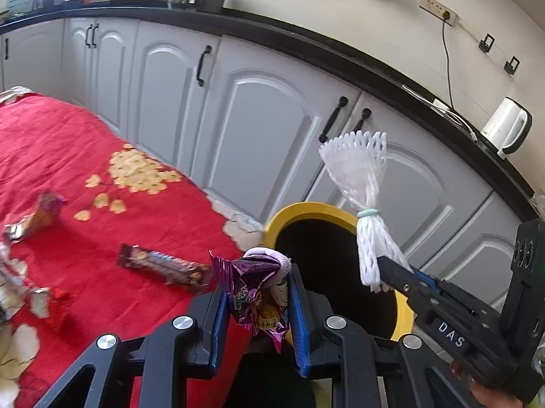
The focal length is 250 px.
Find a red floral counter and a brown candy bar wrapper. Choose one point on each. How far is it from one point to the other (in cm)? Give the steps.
Red floral counter: pixel (52, 151), depth ≈ 24.6 cm
Brown candy bar wrapper: pixel (162, 267), depth ≈ 19.2 cm
Offset in the image plane ≈ 23.2 cm
Depth offset = 24.6 − 19.2 = 5.4 cm
Total distance = √(offset in the image plane² + depth offset²) = √(23.2² + 5.4²) = 23.8 cm
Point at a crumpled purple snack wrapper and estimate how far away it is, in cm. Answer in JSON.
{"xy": [251, 287], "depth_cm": 10.0}
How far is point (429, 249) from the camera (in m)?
0.55
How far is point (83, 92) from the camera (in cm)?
101.1
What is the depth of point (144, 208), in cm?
23.9
